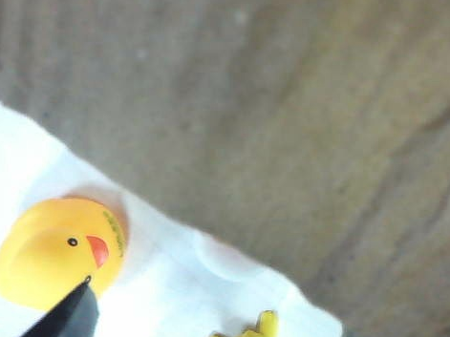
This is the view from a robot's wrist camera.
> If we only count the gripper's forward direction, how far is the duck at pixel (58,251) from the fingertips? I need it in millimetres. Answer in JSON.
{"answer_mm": 40}
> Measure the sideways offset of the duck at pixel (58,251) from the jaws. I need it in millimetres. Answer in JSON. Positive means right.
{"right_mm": -61}
